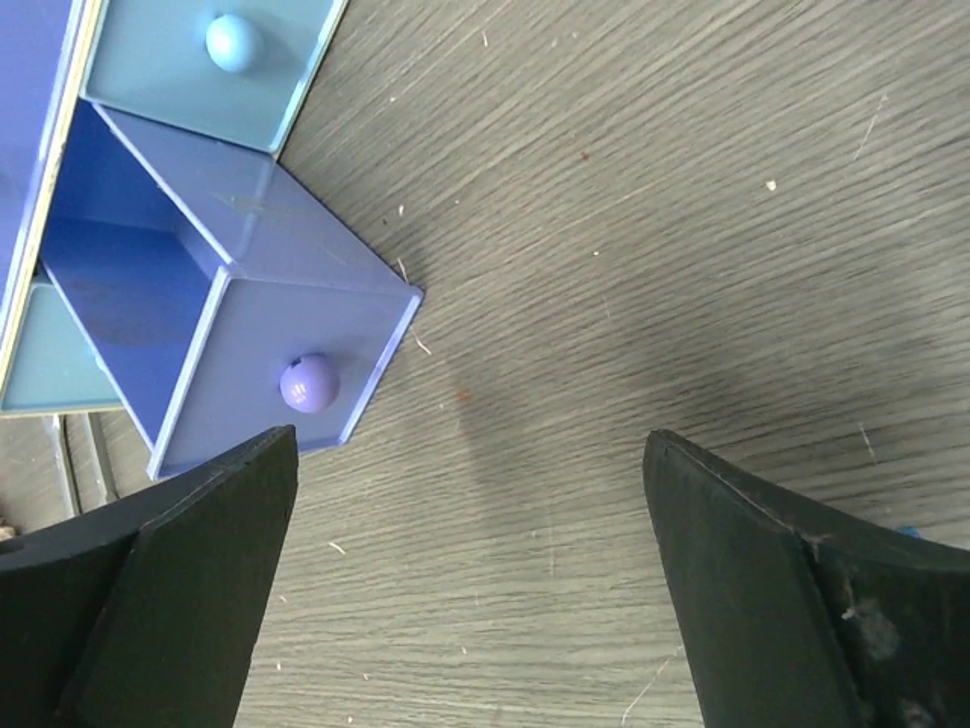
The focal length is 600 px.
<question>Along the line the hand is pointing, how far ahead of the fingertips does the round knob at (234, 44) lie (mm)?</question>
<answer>138 millimetres</answer>
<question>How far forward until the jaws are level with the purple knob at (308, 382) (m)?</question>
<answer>0.035 metres</answer>
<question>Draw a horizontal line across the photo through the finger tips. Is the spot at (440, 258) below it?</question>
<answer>No</answer>
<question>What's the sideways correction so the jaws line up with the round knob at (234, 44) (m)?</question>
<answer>Left 0.083 metres</answer>
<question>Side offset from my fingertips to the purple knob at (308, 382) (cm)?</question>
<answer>Left 5.1 centimetres</answer>
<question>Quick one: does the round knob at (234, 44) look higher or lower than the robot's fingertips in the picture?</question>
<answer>Higher</answer>
